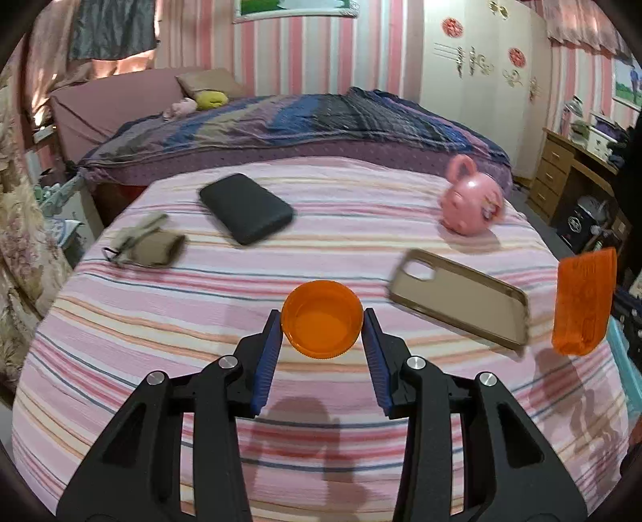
In the actual world, the surface at (373, 70) is how far from the surface at (281, 118)?
a) 199.1 cm
b) 330.3 cm
c) 908.5 cm
d) 547.8 cm
Answer:
a
Tell me which of the surface at (244, 101) and the surface at (281, 118) sits nearer to the lens.
a) the surface at (244, 101)
b) the surface at (281, 118)
Answer:
b
How far does the camera sit from the surface at (452, 177)?
a) 26.9 cm
b) 13.9 cm
Answer:
a
Can you tell if the surface at (373, 70) is closer to the camera than the surface at (420, 370)?
a) Yes
b) No
Answer:
b
If I'm looking through this camera, how far away is the surface at (360, 178)?
a) 36.9 cm
b) 25.3 cm
Answer:
a
